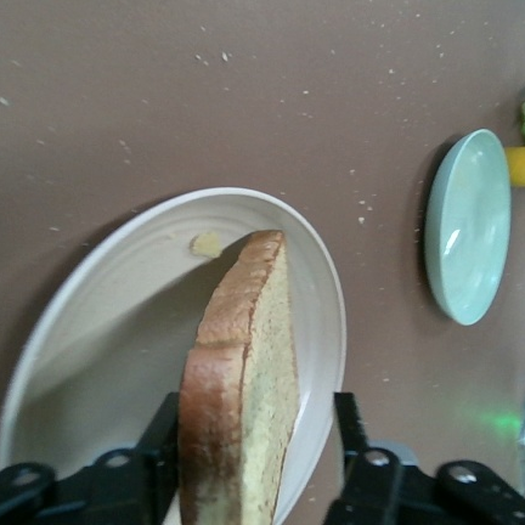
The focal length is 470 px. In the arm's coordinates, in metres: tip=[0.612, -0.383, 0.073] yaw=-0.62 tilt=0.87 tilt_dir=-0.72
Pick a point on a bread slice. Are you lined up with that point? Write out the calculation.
Bread slice: pixel (244, 393)
Spot straight below the gripper: (260, 416)
Offset right in the image ≈ -0.020 m
Offset up in the image ≈ 0.021 m
Image right, in the arm's axes = (cos(yaw), sin(yaw)) = (cos(-0.62), sin(-0.62)) = (0.814, -0.581)
Image up, in the arm's axes = (-sin(yaw), cos(yaw)) = (0.581, 0.814)
Move = offset right × image right + offset up × image up = -0.020 × (0.814, -0.581) + 0.021 × (0.581, 0.814) = (-0.004, 0.029) m
New position = tip + move = (0.612, -0.383) + (-0.004, 0.029) = (0.608, -0.354) m
Length of the move = √((-0.004)² + 0.029²) = 0.029 m
Lined up (within 0.02 m)? 0.029 ≥ 0.02, so no
